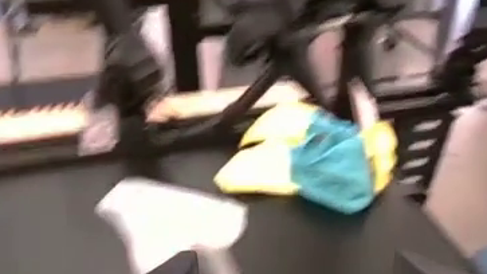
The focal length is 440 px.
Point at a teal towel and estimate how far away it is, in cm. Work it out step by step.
Location: (330, 169)
Edges: (320, 203), (353, 125)
Size in pixels = √((353 - 320)² + (203 - 125)²) = 85 px
Actual size ≈ 11.7 cm
Depth = focal length × actual size / size in pixels = 440 × 11.7 / 85 = 60.6 cm
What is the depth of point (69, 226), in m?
0.567
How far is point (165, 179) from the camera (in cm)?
64.3
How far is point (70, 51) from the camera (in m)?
2.834
